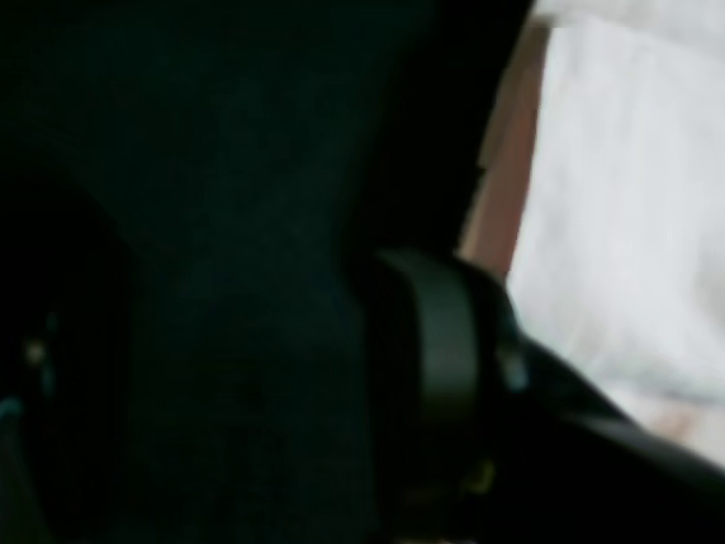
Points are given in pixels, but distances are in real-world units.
1. How far are pixel (631, 124) and pixel (512, 95) from each other? Tell me briefly.
I'd say 0.026 meters.
2. How far does pixel (243, 76) sit from pixel (420, 25)? Tell me briefly.
Approximately 0.045 meters.
3. Quick one: depth of pixel (243, 76)? Tell me briefly.
It's roughly 0.179 meters from the lens.
4. If I'm looking through this camera, how far away is pixel (279, 5)? Tell me briefly.
Close to 0.178 meters.
5. Compute the depth of pixel (631, 124) in camera coordinates. Tell me briefly.
The camera is 0.160 meters from pixel (631, 124).
6. i need the depth for pixel (622, 143)
Tell me briefly.
Maybe 0.160 meters.
